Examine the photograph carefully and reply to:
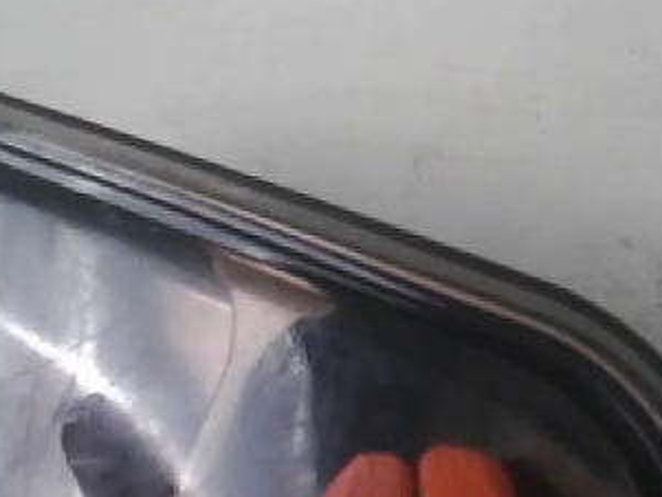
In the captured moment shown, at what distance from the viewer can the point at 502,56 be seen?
215 mm

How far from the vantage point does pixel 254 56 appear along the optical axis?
24.7 centimetres

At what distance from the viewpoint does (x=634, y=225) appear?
192mm

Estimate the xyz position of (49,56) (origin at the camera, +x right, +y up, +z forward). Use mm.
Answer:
(-70, 48, 282)

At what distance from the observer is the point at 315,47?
24.0 cm

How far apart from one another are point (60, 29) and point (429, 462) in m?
0.203

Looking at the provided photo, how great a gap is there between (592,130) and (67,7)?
147 millimetres

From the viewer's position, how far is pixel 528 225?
0.202 metres

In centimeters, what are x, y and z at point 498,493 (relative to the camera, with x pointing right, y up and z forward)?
(1.6, -2.4, 10.6)

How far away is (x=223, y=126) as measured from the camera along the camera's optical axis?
246 millimetres

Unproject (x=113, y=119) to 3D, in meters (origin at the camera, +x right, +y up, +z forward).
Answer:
(-0.051, 0.031, 0.264)

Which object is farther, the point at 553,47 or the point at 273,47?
the point at 273,47

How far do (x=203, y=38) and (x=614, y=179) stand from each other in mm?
108

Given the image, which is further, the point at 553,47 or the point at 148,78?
the point at 148,78

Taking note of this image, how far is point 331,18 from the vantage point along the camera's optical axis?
0.786 feet

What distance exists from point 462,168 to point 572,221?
0.086 ft

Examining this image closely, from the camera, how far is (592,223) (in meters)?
0.196

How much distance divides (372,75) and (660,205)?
2.75 inches

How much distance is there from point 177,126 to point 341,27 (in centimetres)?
4.6

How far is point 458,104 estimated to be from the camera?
8.56 inches
